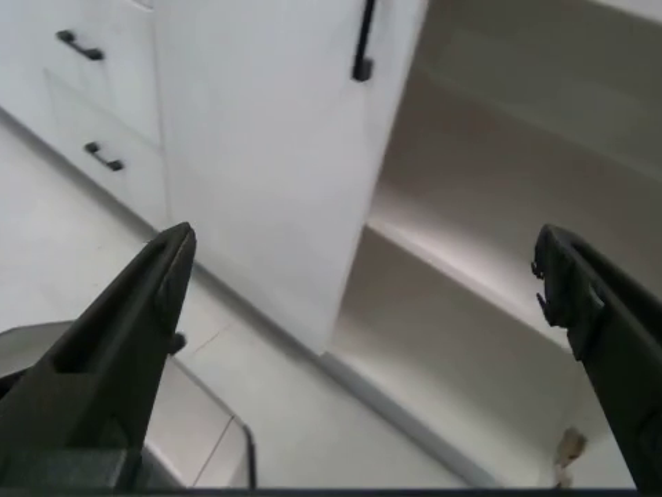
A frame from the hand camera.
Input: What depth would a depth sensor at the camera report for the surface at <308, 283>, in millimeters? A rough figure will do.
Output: 709
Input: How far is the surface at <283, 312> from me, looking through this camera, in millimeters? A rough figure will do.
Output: 806
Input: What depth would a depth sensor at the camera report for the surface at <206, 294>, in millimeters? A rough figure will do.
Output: 940
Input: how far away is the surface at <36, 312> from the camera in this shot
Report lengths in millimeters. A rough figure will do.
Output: 871
